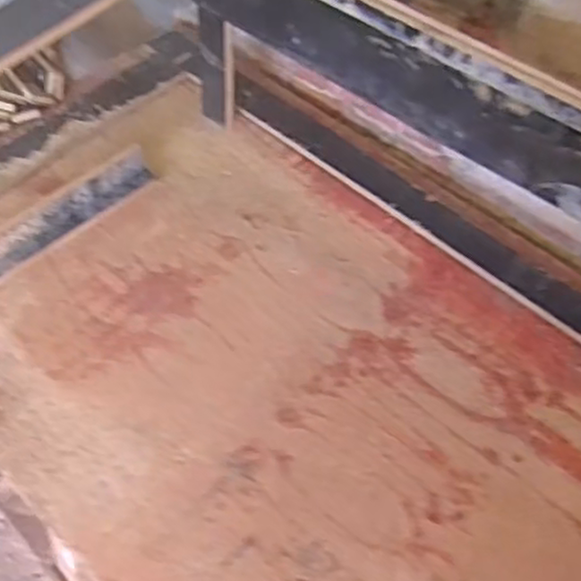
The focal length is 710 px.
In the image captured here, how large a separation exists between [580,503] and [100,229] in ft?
2.558

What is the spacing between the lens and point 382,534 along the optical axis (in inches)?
35.04

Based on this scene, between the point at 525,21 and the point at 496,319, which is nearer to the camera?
the point at 525,21

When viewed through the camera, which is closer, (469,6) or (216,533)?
(216,533)

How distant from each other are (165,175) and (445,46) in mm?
553

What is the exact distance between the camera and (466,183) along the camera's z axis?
121.5cm

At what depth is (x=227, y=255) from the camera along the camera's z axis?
3.624 feet

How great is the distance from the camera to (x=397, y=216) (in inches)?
45.65

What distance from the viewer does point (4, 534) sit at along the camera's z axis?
1502 millimetres

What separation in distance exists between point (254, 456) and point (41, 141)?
0.688 meters

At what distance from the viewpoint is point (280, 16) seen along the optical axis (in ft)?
3.211

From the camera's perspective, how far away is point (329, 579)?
85.6cm

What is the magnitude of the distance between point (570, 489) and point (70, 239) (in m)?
0.790

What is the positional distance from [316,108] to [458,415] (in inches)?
24.49

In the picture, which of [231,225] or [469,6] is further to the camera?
[231,225]

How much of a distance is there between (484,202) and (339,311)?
1.119 ft

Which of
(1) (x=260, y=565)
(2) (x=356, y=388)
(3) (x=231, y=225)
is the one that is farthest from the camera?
(3) (x=231, y=225)

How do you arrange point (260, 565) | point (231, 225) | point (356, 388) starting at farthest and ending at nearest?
1. point (231, 225)
2. point (356, 388)
3. point (260, 565)

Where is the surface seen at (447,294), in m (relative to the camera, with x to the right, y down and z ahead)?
(0.234, 0.005, 1.085)

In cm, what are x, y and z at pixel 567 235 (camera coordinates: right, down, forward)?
(43.9, -8.9, 115.0)

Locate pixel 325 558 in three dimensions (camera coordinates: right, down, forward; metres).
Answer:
(0.040, 0.314, 0.870)

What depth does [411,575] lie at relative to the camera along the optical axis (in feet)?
2.859

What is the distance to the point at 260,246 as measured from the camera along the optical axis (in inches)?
44.07
